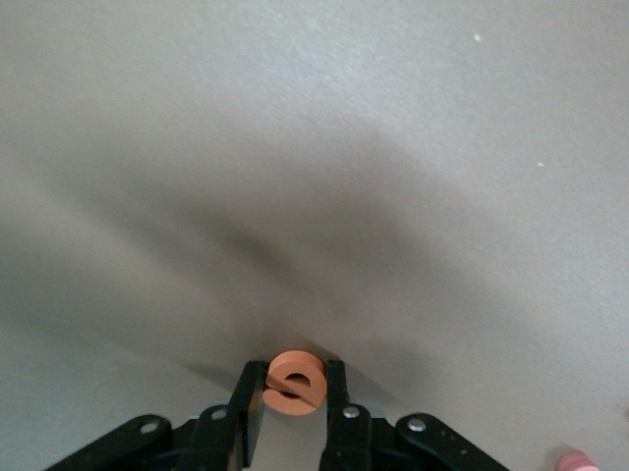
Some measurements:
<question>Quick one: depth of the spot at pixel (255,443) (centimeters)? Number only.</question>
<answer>13.9</answer>
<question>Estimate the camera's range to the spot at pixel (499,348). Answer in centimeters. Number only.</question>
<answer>15.1</answer>
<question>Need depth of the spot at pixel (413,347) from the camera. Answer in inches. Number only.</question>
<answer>6.0</answer>
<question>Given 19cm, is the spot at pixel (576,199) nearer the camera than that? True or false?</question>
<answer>True</answer>
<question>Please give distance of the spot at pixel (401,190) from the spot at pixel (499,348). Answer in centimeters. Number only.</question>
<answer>7.6</answer>
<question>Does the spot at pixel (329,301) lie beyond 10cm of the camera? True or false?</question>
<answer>True</answer>
